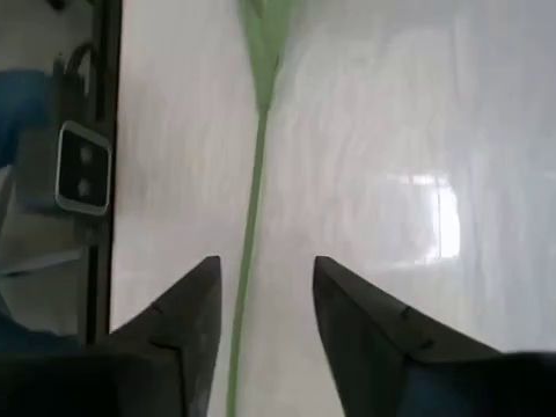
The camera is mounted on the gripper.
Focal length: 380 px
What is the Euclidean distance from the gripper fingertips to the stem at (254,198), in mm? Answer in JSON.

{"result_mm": 104}

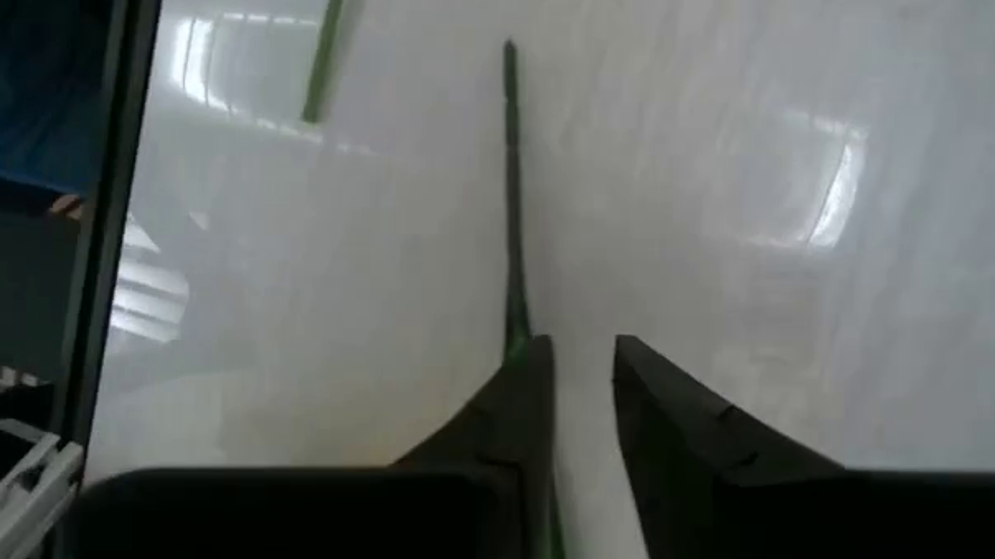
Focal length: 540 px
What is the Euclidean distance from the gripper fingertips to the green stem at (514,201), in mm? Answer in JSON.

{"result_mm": 82}

